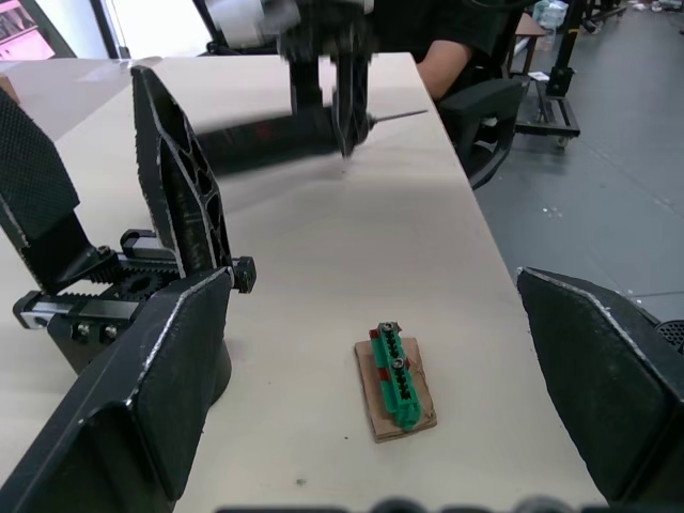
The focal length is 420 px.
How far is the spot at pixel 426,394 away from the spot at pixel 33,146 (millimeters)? About 174 millimeters apart.
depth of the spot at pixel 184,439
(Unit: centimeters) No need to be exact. Somewhere near 7 centimeters.
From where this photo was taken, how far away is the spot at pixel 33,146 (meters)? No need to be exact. The spot at pixel 33,146 sits about 0.14 meters away.
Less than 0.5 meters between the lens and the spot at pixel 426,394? Yes.
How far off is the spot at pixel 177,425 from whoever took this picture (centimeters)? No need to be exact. Looks like 7 centimeters.
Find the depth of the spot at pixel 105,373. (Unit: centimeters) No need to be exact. Close to 6 centimeters.
